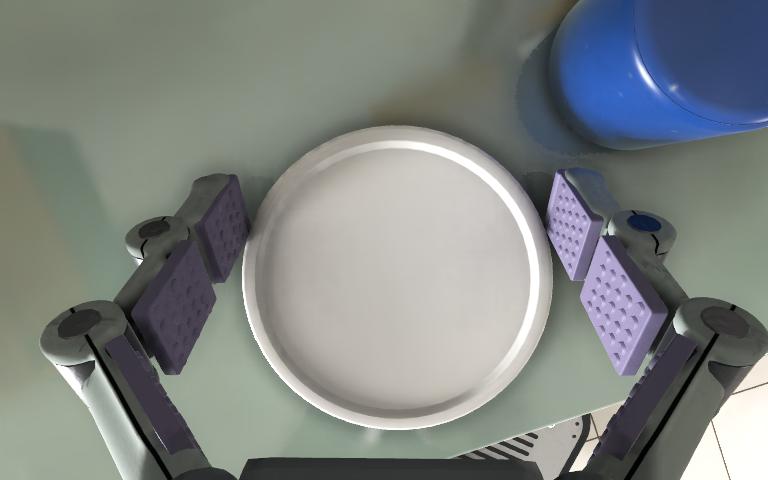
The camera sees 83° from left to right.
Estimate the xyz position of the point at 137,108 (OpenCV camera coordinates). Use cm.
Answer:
(-8.8, -4.7, 15.4)

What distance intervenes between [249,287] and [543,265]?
0.098 meters

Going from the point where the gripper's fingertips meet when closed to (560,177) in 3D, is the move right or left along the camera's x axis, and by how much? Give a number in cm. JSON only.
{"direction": "right", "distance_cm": 5.0}

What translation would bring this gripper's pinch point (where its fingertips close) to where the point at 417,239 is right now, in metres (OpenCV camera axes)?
(0.008, 0.011, 0.004)

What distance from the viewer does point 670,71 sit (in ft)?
0.318

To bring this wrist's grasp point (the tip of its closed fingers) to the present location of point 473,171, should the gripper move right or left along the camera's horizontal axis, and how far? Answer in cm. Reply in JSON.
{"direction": "right", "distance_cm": 2.5}

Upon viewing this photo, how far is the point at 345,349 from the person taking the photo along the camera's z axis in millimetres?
150

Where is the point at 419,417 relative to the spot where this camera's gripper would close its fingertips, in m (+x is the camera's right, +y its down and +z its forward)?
(0.009, 0.072, 0.010)

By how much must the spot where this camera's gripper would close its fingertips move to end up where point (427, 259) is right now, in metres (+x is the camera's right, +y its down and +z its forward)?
(0.011, 0.017, 0.005)

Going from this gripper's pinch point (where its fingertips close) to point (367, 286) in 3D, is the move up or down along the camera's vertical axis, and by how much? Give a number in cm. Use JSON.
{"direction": "down", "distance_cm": 2.7}

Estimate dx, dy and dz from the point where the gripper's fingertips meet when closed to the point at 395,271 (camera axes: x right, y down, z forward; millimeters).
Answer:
(0, 21, 6)

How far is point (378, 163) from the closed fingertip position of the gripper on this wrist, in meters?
0.015

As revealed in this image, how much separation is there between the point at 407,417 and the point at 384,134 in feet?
0.316

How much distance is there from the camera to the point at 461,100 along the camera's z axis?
0.149 m

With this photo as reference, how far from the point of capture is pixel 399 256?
14.5 cm

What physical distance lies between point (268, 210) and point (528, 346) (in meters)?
0.098

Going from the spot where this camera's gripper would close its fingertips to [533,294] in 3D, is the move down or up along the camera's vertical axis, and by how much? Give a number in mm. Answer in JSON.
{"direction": "down", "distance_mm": 29}

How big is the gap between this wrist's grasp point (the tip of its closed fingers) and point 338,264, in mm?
28

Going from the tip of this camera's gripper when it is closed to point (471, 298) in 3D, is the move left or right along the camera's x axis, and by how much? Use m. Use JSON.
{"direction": "right", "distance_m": 0.026}

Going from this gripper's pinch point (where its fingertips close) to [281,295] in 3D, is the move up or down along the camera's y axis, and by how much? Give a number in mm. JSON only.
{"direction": "down", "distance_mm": 30}
